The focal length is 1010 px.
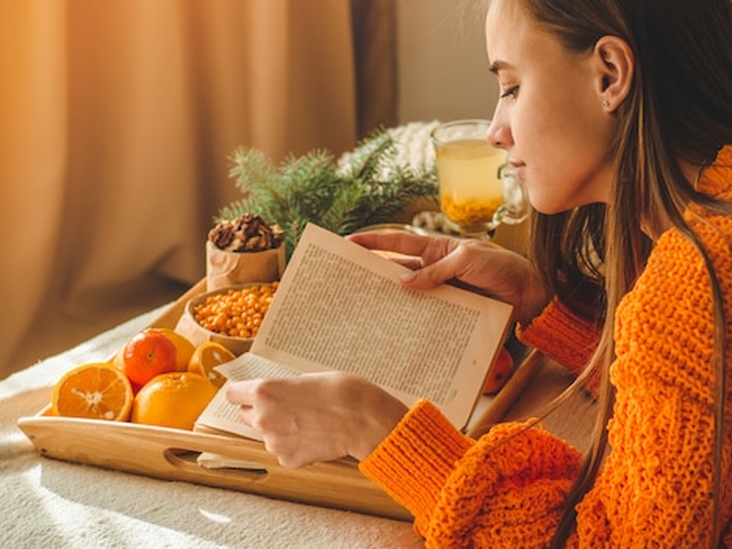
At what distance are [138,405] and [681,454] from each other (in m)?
0.55

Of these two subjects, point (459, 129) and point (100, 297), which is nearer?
point (459, 129)

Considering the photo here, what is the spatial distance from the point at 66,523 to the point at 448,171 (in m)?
0.71

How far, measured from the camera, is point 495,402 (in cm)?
106

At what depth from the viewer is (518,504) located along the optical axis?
82cm

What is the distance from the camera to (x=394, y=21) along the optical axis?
8.76ft

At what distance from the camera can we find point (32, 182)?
1.92 meters

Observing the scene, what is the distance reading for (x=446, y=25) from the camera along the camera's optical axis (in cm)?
258

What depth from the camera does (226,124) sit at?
2.31 m

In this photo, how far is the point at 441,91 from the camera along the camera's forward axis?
8.76 ft

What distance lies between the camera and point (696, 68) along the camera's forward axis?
2.67 feet

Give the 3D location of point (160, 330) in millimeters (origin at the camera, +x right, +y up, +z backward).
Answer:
(-223, -61, -1107)

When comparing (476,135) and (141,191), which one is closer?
(476,135)

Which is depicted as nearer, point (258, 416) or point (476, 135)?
point (258, 416)

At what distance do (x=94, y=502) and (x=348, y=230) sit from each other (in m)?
0.58

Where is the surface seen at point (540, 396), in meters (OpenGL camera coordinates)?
(0.19, -0.14, -1.11)

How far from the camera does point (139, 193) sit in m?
2.14

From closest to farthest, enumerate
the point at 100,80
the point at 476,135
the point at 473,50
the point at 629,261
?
1. the point at 629,261
2. the point at 476,135
3. the point at 100,80
4. the point at 473,50

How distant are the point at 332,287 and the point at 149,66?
3.83 ft

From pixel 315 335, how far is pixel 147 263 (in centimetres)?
124

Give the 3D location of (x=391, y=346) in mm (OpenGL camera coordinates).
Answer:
(27, -75, -1054)

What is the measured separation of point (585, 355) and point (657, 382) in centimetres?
42

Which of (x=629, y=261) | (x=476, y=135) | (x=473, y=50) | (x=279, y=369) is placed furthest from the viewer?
(x=473, y=50)
